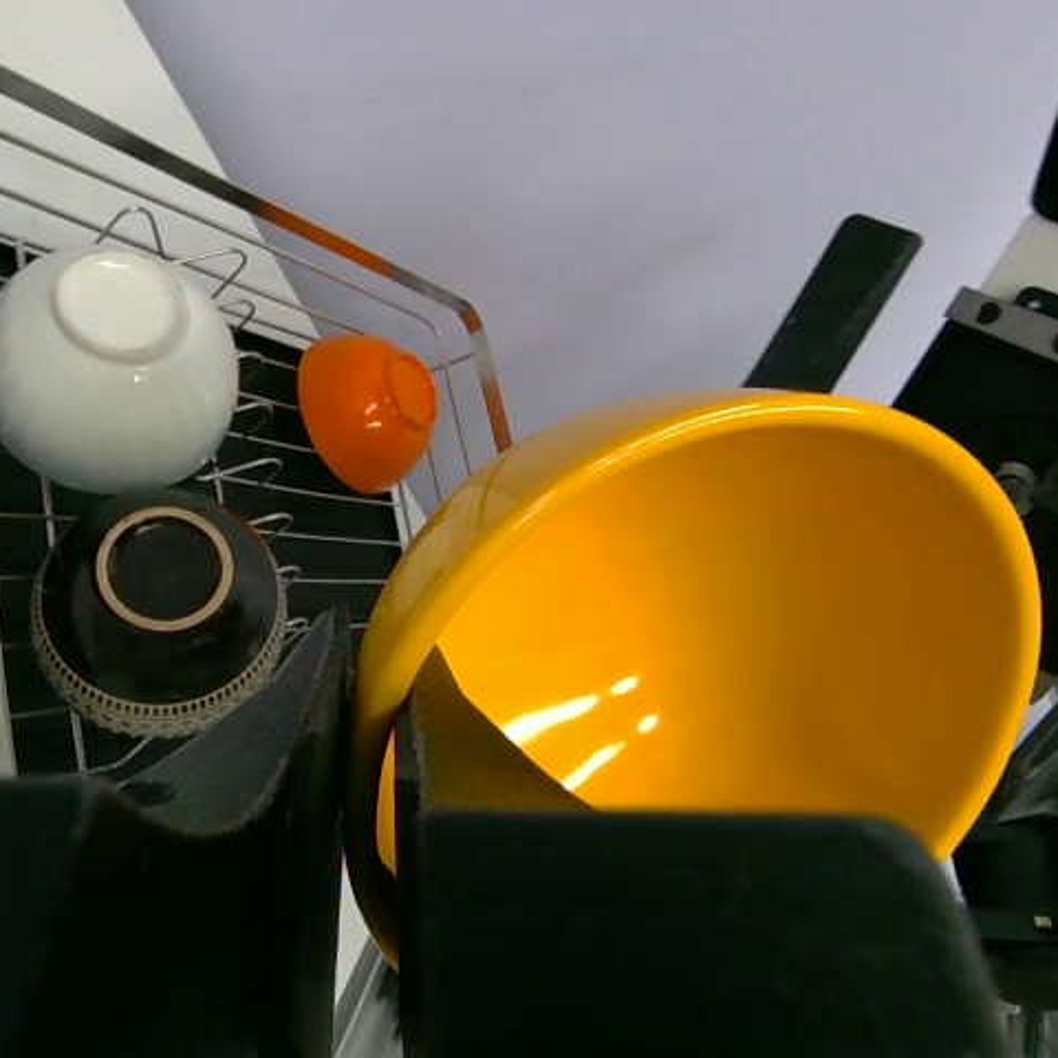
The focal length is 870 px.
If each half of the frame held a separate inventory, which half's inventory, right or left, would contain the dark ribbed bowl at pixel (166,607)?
Left.
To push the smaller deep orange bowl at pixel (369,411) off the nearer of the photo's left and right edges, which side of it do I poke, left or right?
Right.
